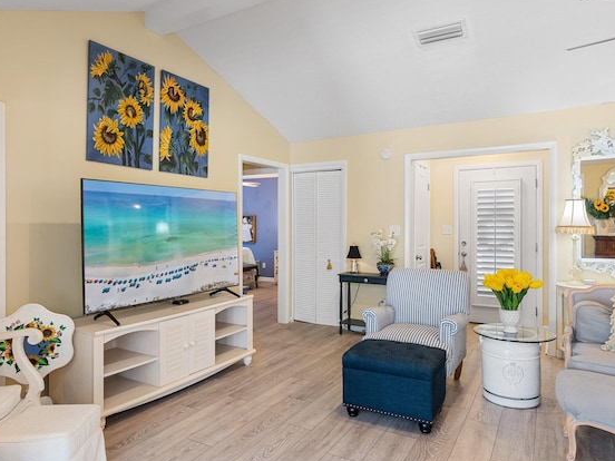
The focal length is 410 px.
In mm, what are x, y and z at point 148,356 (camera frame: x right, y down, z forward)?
(-1199, 954, 3064)

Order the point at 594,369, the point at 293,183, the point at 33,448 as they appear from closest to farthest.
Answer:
the point at 33,448, the point at 594,369, the point at 293,183

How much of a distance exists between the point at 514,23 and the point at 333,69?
1.64 m

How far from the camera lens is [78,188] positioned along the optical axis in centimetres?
306

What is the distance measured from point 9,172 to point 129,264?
965mm

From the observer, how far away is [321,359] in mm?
4101

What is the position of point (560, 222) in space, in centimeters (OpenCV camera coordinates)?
(250, -8, 403)

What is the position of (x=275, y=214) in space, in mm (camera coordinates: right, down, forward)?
(-746, -378, 9528)

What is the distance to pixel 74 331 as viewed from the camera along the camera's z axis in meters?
2.68

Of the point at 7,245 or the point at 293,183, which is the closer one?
the point at 7,245

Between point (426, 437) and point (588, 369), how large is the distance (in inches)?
45.0

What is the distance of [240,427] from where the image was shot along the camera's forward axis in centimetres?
272

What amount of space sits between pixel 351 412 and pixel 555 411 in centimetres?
147

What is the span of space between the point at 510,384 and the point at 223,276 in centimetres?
255

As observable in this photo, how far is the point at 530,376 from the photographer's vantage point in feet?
9.74

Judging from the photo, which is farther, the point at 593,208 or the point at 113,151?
the point at 593,208

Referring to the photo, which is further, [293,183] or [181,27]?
[293,183]

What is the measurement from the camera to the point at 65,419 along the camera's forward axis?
6.21 ft

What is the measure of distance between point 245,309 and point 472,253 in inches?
127

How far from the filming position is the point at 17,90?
2697mm

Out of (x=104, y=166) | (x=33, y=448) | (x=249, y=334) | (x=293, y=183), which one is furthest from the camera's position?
(x=293, y=183)

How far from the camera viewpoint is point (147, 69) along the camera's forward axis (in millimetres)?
3535

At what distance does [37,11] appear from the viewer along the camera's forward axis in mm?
2783
